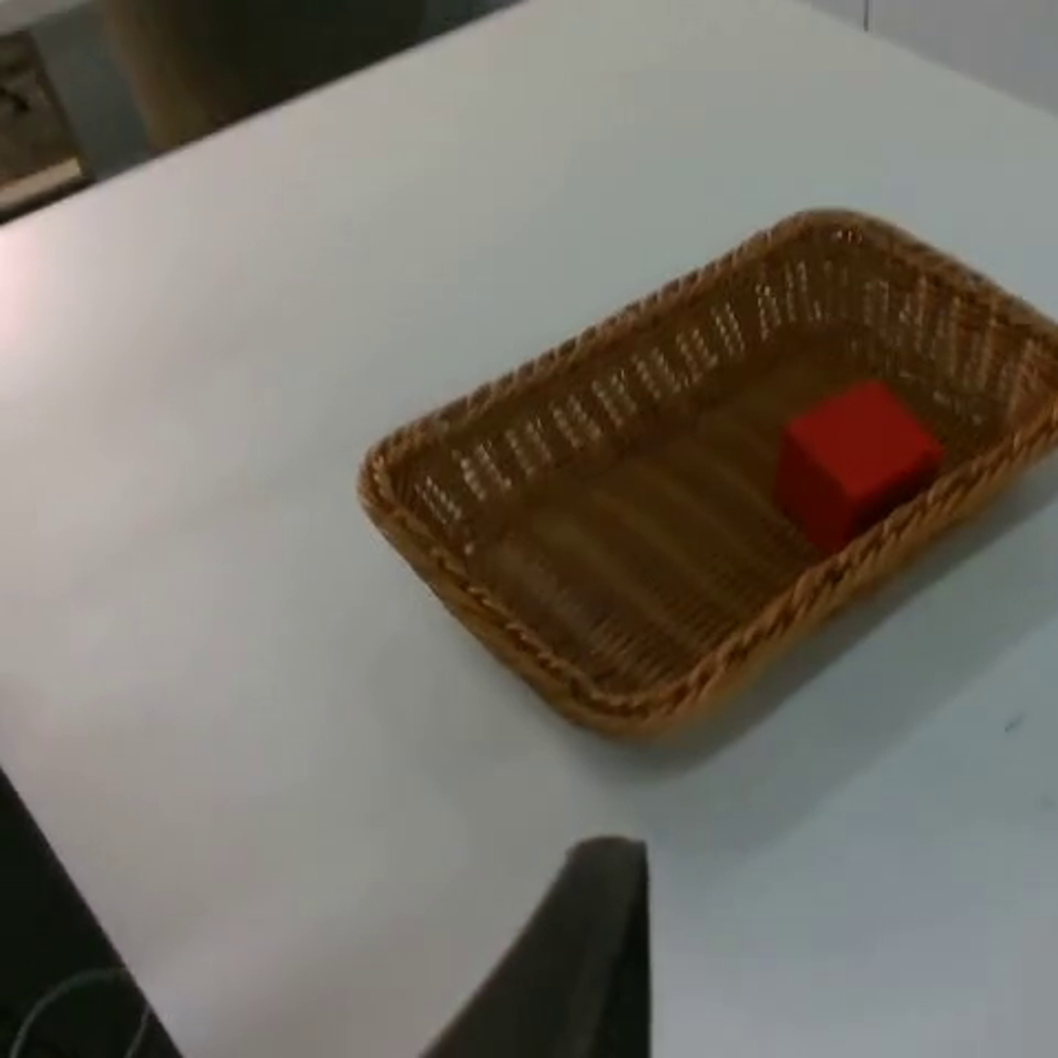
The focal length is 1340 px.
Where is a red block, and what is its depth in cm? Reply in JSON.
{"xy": [854, 457], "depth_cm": 55.6}
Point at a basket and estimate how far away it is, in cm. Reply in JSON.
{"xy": [585, 512], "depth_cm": 61.8}
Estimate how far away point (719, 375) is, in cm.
66.4
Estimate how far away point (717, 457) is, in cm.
63.8
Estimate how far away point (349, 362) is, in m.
0.717
